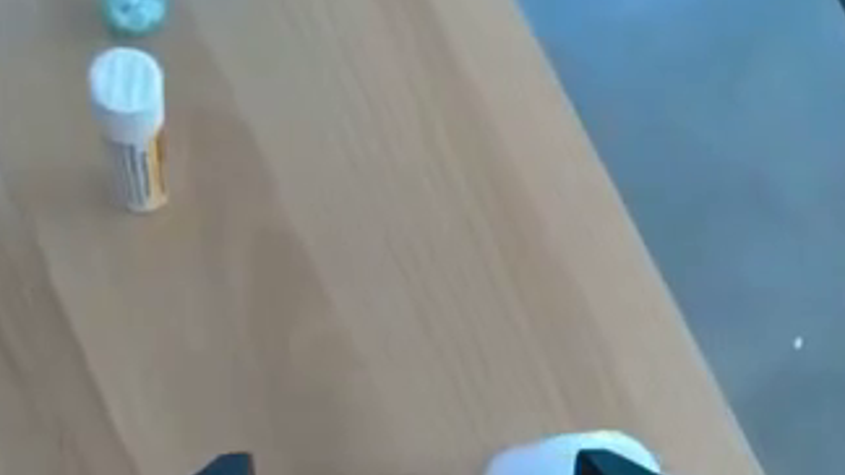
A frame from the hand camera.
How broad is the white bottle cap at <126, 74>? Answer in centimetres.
1.7 cm.

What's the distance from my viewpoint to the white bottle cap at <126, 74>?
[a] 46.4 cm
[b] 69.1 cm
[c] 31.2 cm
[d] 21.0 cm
d

